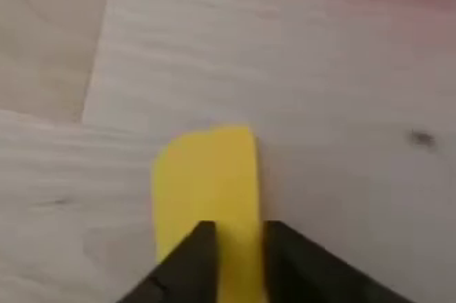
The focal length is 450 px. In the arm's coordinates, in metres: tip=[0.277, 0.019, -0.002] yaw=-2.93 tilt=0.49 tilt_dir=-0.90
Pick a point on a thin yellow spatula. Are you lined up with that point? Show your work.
Thin yellow spatula: pixel (207, 189)
Going straight down, the gripper lands at: (238, 237)
Error right in the picture ≈ -0.008 m
Error up in the picture ≈ 0.012 m
Picture right, in the arm's axes = (cos(yaw), sin(yaw)) = (cos(-2.93), sin(-2.93)) = (-0.978, -0.210)
Picture up, in the arm's axes = (-sin(yaw), cos(yaw)) = (0.210, -0.978)
Move = error right × picture right + error up × picture up = -0.008 × (-0.978, -0.210) + 0.012 × (0.210, -0.978) = (0.010, -0.010) m
Goal = tip + move = (0.277, 0.019) + (0.010, -0.010) = (0.287, 0.009) m
Length of the move = √(0.010² + (-0.010)²) = 0.014 m
Lined up (within 0.02 m)? 0.014 < 0.02, so yes
